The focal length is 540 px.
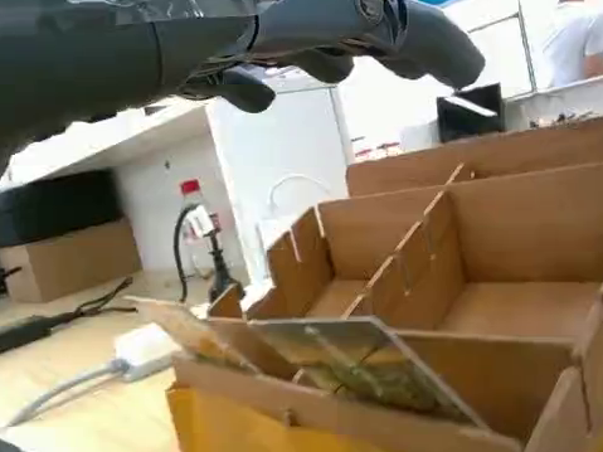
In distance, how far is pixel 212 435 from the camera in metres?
0.255

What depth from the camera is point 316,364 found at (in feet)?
0.569

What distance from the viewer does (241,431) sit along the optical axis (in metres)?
0.233

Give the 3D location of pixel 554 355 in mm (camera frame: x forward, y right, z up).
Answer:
(148, 71, -36)

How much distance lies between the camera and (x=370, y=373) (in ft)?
0.520

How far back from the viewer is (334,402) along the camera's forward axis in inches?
7.14

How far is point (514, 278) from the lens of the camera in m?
0.257

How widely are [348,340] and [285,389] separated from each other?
0.212 feet

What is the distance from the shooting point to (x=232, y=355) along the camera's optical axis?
0.740 ft

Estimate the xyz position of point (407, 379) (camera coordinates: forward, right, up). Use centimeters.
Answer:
(14.9, 2.9, -4.2)

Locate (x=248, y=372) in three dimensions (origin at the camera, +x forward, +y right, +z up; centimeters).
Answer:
(22.4, -2.1, -5.9)

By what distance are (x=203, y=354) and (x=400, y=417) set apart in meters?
0.119

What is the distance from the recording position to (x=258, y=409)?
0.220 metres

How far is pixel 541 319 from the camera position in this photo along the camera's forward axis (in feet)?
0.751
